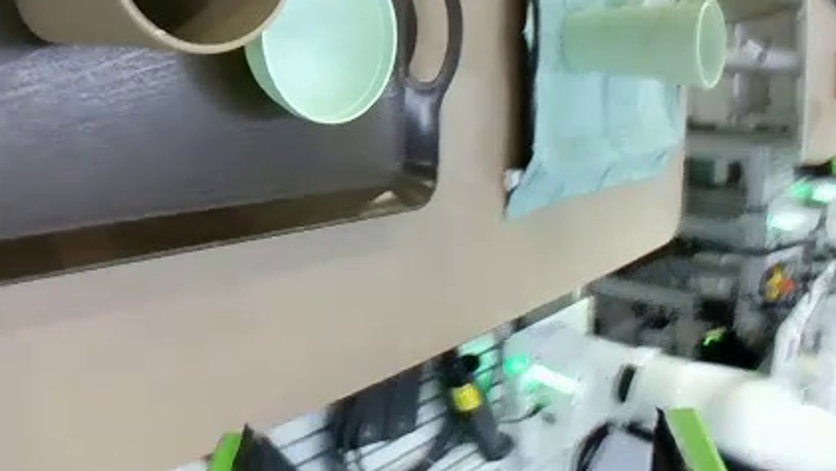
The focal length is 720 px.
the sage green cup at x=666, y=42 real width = 0.072 meters
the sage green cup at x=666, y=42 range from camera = 0.658 meters
